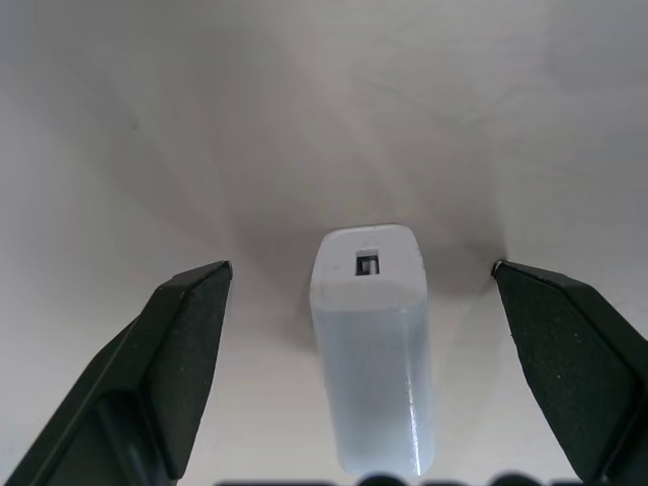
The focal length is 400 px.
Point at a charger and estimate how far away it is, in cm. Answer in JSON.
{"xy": [373, 355], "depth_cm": 8.6}
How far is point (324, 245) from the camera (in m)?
0.10
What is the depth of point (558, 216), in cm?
9.5
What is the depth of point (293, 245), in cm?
10.6
